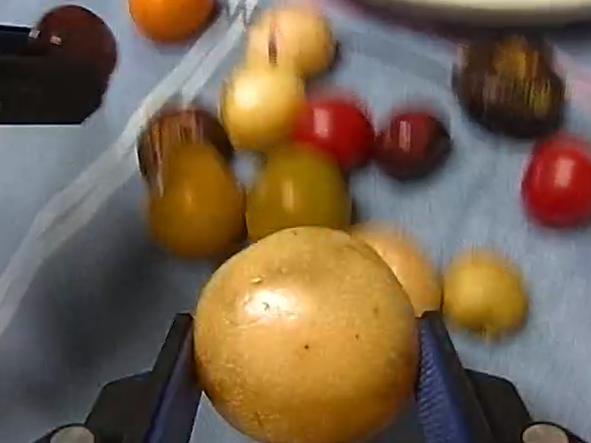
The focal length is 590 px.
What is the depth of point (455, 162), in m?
0.226
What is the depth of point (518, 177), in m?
0.215
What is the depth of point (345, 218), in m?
0.205
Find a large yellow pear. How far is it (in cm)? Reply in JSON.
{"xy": [306, 338], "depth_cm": 10.2}
